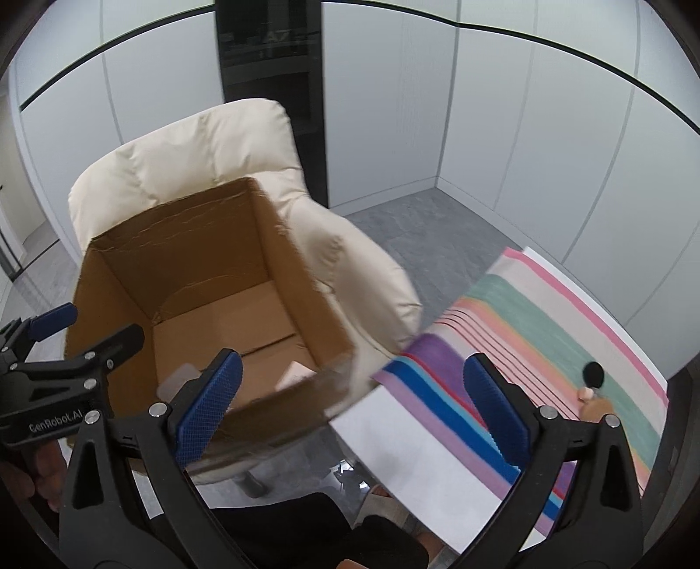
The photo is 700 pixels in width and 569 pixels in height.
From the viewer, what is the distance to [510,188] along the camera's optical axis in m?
1.122

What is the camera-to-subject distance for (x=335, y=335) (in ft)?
0.684

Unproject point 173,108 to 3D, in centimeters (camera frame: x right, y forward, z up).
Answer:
(-56.3, 59.5, 53.2)

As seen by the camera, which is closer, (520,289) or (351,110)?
(520,289)

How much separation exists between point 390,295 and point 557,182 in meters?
1.088

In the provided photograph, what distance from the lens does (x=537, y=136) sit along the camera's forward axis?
85.7 cm

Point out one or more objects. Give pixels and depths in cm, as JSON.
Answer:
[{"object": "white table", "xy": [415, 459], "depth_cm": 25.9}, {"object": "striped cloth", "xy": [547, 324], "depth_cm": 37.9}]

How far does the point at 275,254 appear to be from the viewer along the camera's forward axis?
353mm

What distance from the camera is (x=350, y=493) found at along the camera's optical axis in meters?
0.548

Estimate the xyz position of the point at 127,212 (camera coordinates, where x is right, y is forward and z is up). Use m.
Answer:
(-0.432, 0.376, 0.124)

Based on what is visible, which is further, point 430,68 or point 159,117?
point 430,68

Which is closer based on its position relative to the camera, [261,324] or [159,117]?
[261,324]

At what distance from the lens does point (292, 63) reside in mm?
2087

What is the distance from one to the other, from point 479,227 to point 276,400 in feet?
4.598

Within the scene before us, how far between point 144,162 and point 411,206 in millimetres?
1291

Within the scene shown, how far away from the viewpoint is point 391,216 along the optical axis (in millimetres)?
1358

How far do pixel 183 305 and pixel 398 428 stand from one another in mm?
412

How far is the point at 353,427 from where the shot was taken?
290 mm
